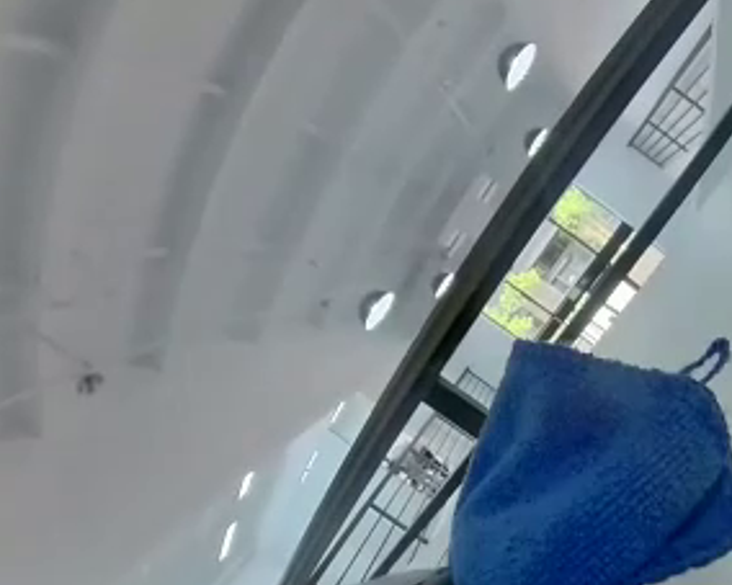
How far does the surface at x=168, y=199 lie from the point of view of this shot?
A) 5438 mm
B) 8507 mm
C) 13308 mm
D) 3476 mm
D
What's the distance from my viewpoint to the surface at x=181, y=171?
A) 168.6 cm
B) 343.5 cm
B
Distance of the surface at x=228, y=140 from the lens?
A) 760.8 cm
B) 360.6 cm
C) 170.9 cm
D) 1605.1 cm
B
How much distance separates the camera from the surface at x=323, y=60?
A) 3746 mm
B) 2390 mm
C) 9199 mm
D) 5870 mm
A
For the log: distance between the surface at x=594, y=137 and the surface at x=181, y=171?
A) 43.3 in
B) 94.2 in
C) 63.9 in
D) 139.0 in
D
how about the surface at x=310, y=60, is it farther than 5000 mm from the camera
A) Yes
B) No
B
